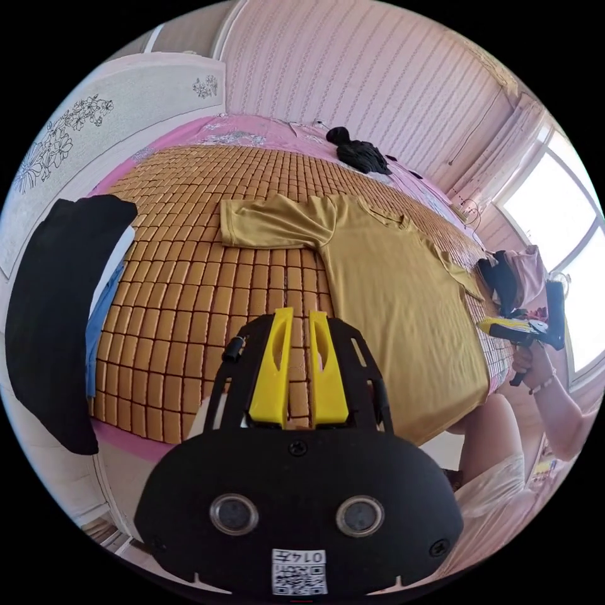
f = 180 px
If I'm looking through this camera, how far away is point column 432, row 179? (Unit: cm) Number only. 139.6
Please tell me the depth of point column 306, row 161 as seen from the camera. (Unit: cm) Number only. 51.2
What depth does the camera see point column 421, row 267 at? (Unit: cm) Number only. 38.7
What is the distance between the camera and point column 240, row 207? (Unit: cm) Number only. 30.4
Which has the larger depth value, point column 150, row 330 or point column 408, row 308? point column 408, row 308
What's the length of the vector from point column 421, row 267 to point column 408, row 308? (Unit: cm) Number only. 16.8
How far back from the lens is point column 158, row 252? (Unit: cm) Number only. 21.9
